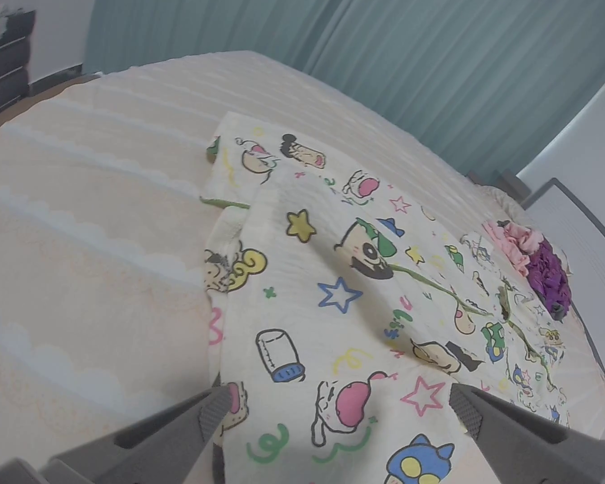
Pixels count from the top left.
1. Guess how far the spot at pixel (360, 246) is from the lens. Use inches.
~5.0 inches
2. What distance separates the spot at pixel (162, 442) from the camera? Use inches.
~1.8 inches
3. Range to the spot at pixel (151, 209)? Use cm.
~16.0 centimetres
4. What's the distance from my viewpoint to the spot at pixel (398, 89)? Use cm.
~122.5 centimetres
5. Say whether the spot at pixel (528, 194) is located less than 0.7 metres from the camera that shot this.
No
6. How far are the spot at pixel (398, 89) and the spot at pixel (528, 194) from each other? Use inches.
~49.5 inches
